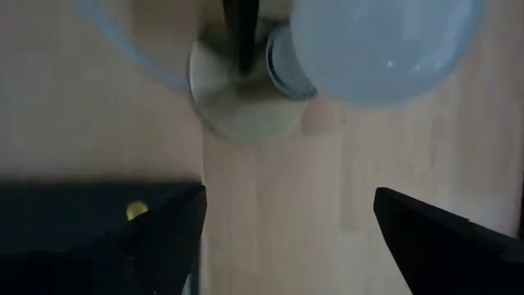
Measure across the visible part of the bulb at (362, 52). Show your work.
Actual span ≈ 5.2 cm
Edges: (295, 52), (466, 52)
Span in pixels = 466 − 295 = 171 px
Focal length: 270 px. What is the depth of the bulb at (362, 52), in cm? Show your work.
Depth = focal length × actual span / span in pixels = 270 × 5.2 / 171 = 8.2 cm
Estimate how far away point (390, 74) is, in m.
0.080
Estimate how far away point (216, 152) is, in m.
0.203
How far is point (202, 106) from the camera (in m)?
0.196
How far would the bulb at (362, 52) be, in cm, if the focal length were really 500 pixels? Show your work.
Depth = focal length × actual span / span in pixels = 500 × 5.2 / 171 = 15.2 cm
